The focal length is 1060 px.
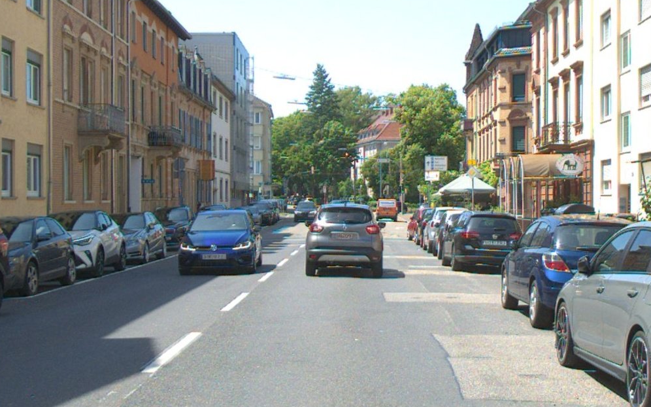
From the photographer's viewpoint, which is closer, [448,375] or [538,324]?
[448,375]

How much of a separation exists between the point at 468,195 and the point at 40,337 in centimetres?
6081

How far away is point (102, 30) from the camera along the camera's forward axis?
43.4m

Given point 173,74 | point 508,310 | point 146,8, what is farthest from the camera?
point 173,74

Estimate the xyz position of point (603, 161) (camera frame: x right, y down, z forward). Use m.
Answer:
(11.01, -1.56, 41.33)

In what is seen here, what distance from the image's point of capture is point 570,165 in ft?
142

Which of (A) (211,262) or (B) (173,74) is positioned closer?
(A) (211,262)

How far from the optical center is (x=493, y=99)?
2901 inches

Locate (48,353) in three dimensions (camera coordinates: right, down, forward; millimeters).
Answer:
(-3016, 1552, 11651)

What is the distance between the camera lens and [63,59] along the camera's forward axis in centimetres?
3676

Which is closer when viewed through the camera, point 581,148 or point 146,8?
point 581,148

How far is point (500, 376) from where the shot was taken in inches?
392

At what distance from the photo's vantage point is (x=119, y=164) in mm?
46044

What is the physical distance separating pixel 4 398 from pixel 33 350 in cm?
309

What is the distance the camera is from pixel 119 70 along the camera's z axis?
45037mm

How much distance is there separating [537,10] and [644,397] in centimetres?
4709

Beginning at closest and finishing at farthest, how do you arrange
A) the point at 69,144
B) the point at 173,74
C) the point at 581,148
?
1. the point at 69,144
2. the point at 581,148
3. the point at 173,74

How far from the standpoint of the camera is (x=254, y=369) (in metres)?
10.2

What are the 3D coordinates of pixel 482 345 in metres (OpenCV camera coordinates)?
(1.83, 1.58, 12.17)

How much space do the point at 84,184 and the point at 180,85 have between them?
70.3ft

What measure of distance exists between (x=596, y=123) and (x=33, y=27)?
21.9 metres

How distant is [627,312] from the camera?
748cm

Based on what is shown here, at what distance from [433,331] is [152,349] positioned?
385 centimetres
